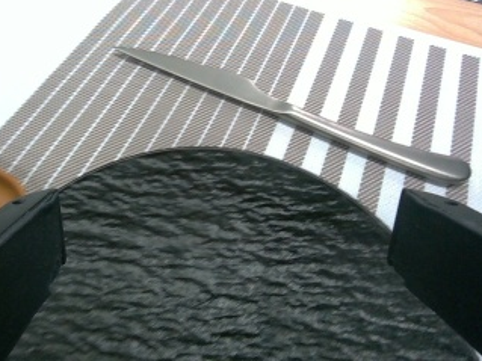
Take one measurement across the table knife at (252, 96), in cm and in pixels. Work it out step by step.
True size ≈ 22.9 cm
Edges: (120, 46), (468, 178)
Size in pixels = √((468 − 120)² + (178 − 46)²) = 372 px
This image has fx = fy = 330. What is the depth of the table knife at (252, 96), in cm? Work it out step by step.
Distance from the camera = focal length × true size ÷ size in pixels = 330 × 22.9 ÷ 372 = 20.3 cm
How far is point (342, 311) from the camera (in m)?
0.138
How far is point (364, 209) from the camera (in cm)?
15.2
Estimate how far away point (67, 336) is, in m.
0.132
